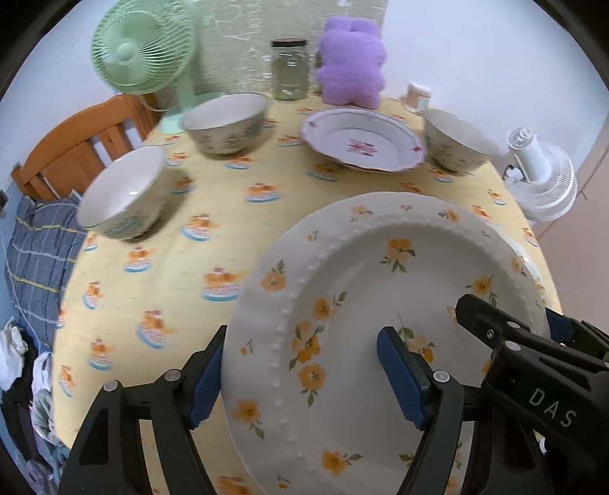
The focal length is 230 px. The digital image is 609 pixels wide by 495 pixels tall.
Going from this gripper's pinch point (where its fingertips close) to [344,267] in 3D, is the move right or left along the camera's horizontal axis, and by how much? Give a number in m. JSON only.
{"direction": "right", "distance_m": 0.020}

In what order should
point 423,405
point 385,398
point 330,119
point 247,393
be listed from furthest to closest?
1. point 330,119
2. point 385,398
3. point 247,393
4. point 423,405

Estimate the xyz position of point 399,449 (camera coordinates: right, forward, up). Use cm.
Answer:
(5.3, 9.6, -10.6)

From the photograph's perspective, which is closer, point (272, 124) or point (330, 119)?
point (330, 119)

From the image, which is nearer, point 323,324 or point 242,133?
point 323,324

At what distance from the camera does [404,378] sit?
7.9 cm

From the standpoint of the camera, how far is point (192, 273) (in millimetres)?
208

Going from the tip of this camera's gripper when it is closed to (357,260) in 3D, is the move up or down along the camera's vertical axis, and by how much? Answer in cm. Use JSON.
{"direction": "up", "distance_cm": 3.8}

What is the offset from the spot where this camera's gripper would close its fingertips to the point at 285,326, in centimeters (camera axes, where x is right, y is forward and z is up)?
(-0.9, -3.1, 0.8)

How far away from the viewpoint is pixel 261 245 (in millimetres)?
224

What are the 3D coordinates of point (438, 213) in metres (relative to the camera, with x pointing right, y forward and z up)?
(0.084, 0.130, 0.034)

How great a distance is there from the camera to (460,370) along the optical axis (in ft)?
0.37

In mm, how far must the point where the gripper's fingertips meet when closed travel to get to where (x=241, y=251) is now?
121

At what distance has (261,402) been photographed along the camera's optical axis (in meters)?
0.08

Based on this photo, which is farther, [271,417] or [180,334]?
[180,334]

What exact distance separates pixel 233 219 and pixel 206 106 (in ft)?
0.68

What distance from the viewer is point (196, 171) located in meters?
0.28

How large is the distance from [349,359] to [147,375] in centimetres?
17.8

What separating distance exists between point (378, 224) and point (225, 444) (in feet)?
0.64

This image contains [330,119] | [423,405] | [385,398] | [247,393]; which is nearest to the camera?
[423,405]

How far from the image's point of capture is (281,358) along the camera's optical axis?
0.313 feet

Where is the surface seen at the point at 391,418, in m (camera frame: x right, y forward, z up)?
(0.048, 0.107, -0.087)

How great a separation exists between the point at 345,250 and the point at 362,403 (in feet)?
0.28

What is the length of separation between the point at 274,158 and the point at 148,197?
6.95 inches

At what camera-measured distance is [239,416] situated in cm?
8.0

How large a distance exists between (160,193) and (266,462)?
23.8cm

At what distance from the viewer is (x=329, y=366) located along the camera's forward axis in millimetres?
113
